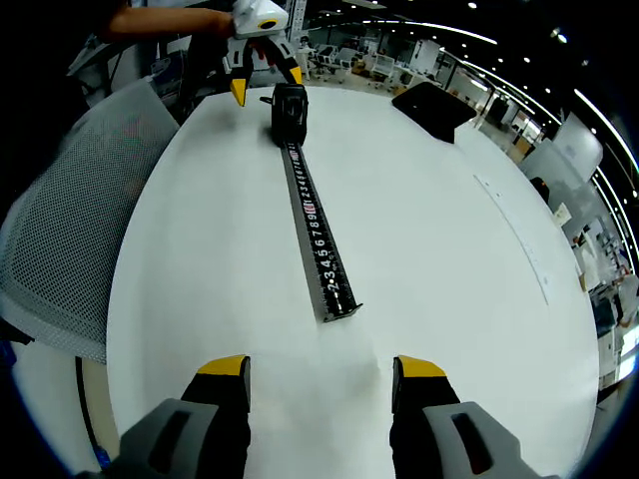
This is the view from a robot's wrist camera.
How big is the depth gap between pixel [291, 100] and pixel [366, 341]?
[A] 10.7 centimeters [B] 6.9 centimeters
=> [B]
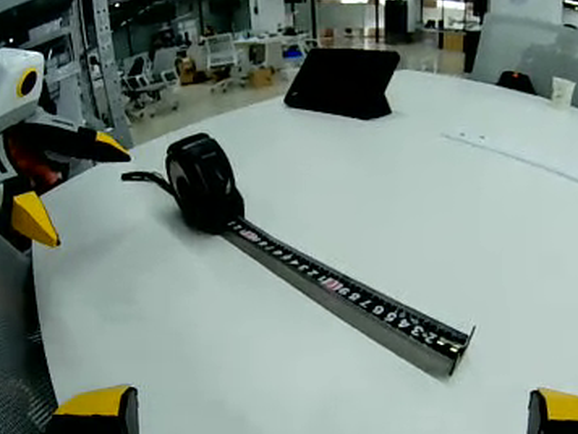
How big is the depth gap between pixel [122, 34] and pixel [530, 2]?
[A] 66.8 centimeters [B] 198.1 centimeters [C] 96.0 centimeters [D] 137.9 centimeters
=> [D]
